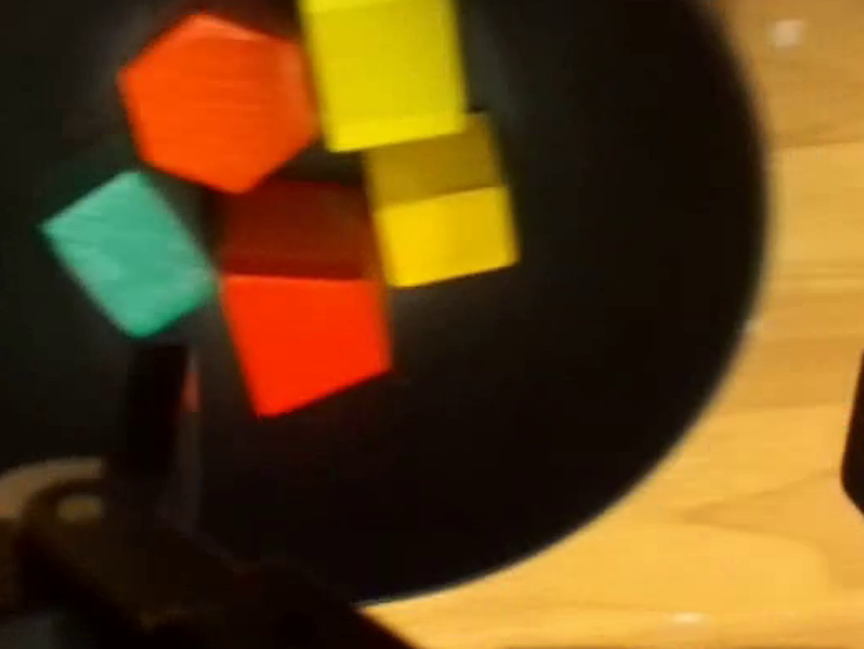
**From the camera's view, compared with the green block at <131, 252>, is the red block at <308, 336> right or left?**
right

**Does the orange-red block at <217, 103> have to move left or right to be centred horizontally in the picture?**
right

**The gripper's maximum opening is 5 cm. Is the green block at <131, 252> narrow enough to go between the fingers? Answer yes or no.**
Yes

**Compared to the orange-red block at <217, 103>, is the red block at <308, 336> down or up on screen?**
down

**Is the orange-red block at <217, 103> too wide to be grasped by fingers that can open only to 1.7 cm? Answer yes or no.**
Yes

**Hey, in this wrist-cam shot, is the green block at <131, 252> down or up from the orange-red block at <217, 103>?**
down

